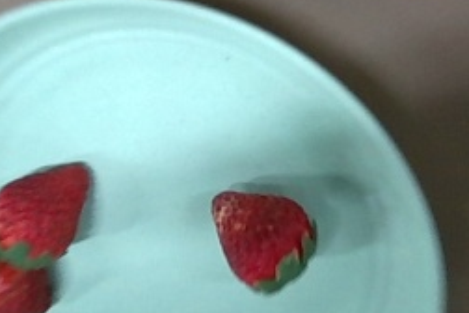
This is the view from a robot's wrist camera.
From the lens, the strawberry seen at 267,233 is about 22.6 cm away.
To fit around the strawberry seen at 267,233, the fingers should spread 3.0 cm.
